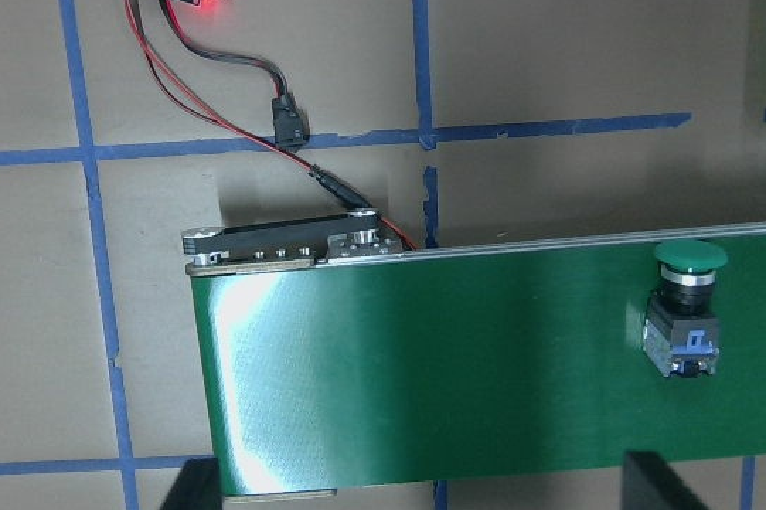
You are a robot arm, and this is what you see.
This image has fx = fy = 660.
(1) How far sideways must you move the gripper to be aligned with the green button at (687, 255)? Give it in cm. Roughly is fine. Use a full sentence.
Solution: Measured left/right from the fingertips, the green button at (687, 255) sits 18 centimeters right.
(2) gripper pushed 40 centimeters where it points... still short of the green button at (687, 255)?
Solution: No
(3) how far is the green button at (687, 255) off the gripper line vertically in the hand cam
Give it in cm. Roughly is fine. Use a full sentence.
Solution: In the eye-in-hand camera, the up/down gap between the gripper's aim and the green button at (687, 255) is 2 centimeters up.
